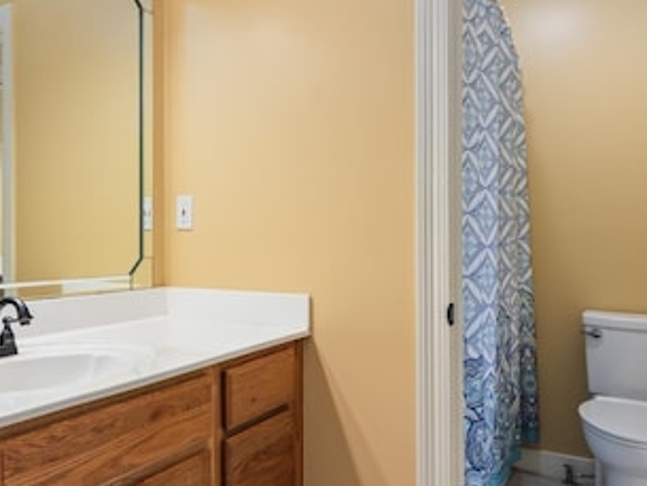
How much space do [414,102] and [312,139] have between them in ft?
0.97

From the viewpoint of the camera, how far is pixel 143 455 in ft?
3.68

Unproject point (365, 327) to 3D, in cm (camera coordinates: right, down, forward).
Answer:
(10, 23, 164)

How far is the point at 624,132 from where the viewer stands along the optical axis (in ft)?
9.10

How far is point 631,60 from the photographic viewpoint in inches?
109

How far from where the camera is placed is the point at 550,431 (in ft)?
9.58

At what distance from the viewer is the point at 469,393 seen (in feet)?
6.99

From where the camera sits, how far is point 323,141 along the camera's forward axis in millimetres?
1694

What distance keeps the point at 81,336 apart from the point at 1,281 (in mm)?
255

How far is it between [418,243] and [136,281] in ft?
2.87

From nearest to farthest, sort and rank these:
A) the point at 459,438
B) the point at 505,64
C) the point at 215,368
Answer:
the point at 215,368, the point at 459,438, the point at 505,64

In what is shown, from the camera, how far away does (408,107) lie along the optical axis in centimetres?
159

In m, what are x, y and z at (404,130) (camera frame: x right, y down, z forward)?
(0.19, -0.29, 1.60)

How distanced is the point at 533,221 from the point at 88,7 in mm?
2132

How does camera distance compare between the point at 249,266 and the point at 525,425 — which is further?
the point at 525,425

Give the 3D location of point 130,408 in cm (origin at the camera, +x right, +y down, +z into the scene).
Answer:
(-37, 31, 110)

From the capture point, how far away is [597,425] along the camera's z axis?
2.29m

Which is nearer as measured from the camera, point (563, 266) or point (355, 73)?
point (355, 73)

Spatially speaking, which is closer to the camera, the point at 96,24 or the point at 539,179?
the point at 96,24

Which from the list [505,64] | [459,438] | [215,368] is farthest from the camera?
[505,64]

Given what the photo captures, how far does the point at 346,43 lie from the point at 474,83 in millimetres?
683

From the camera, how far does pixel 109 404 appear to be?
3.45 ft

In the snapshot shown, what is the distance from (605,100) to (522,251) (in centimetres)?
73
